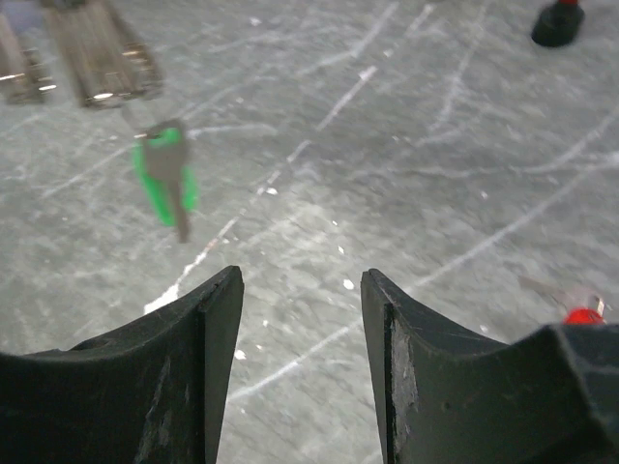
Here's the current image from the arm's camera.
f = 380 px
sensor-to-green key at (164, 184) distance: 365 mm
depth gap the spot at pixel (145, 236) vs the spot at pixel (169, 425): 268 mm
the spot at pixel (562, 45) depth: 361 mm
the spot at pixel (458, 195)/the spot at pixel (313, 419) farther from lens: the spot at pixel (458, 195)
camera-to-spot at pixel (246, 31) distance: 461 mm
the spot at pixel (22, 143) depth from viewpoint: 432 mm
the green key at (164, 184)–the spot at pixel (562, 45) distance: 404 mm
the spot at pixel (22, 143) / the spot at pixel (246, 31) distance: 291 mm
